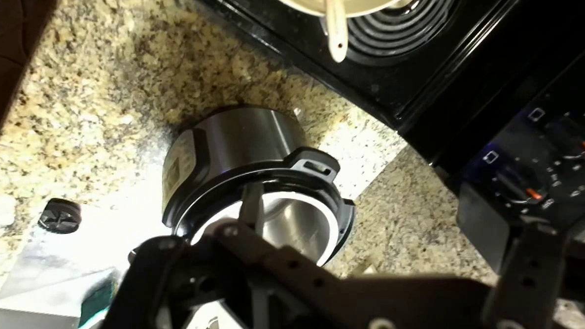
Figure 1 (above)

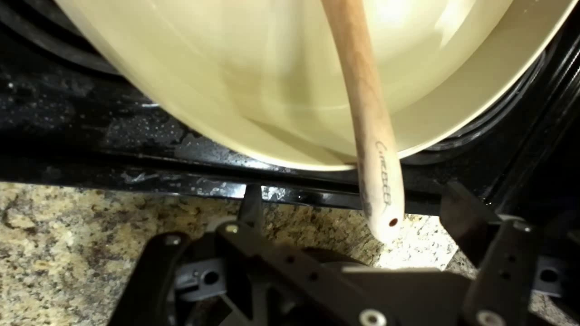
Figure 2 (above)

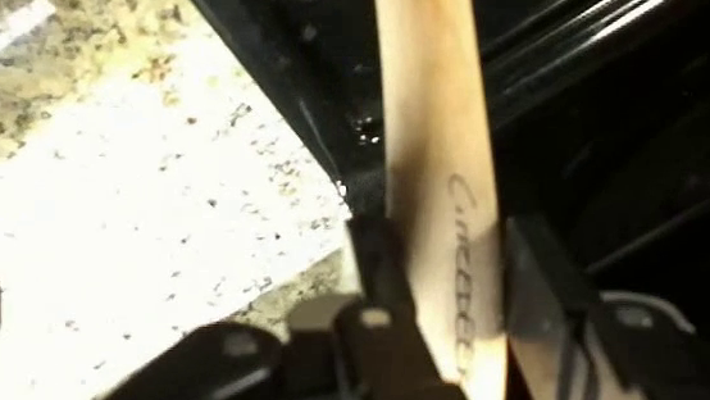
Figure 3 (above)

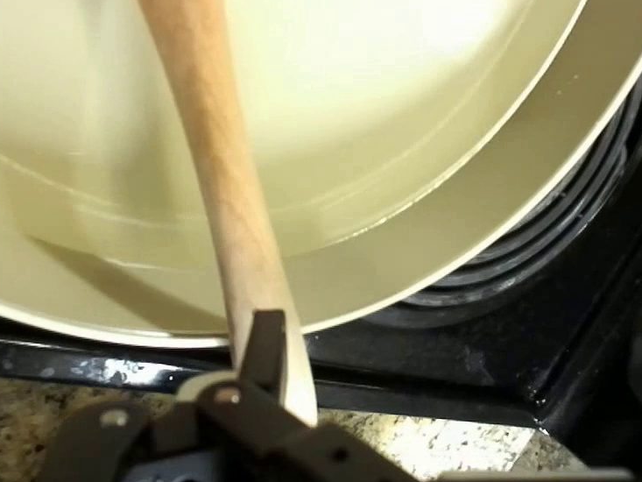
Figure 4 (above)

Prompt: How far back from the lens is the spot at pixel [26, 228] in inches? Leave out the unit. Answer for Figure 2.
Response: 9.5

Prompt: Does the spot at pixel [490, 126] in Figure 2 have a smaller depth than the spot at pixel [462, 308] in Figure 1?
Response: no

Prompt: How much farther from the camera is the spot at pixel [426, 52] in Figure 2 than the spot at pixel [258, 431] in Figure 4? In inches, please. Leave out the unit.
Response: 4.6

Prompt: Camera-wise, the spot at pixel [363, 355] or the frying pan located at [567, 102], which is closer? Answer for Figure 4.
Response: frying pan located at [567, 102]

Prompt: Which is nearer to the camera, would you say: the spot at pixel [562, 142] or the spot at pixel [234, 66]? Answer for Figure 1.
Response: spot at pixel [562, 142]

